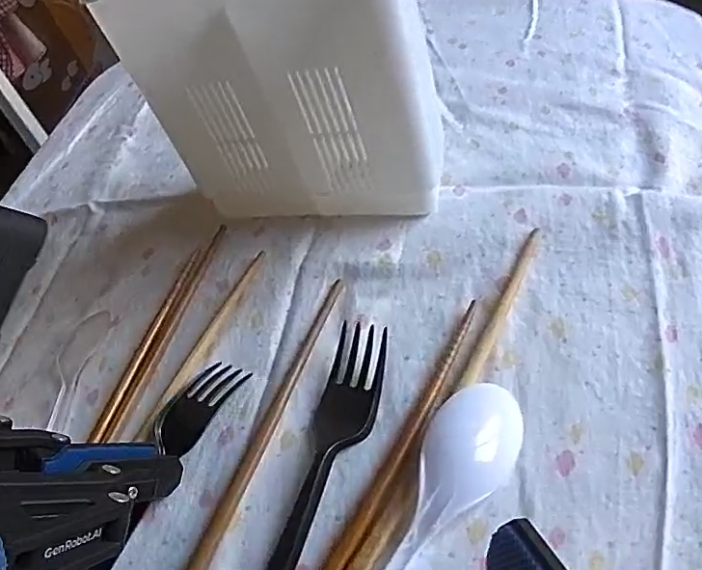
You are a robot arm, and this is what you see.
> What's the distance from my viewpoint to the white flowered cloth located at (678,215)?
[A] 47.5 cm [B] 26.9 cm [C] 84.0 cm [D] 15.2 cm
[B] 26.9 cm
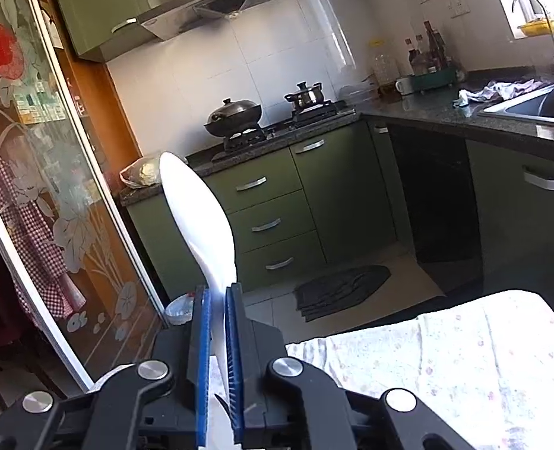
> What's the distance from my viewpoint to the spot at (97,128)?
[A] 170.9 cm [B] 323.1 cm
[A] 170.9 cm
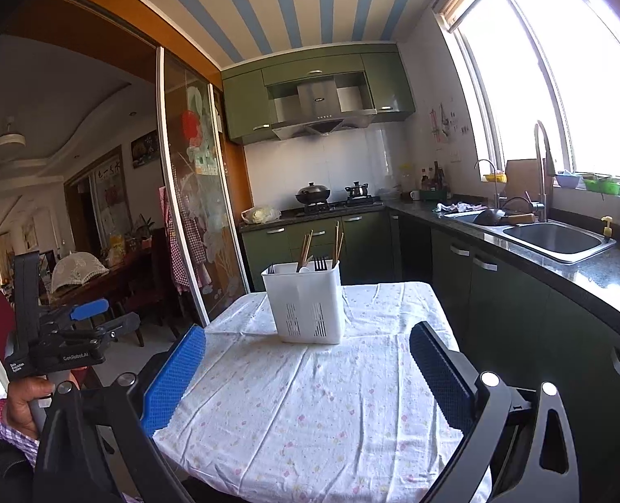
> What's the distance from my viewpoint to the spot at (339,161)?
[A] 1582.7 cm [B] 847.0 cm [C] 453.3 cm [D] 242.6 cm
[D] 242.6 cm
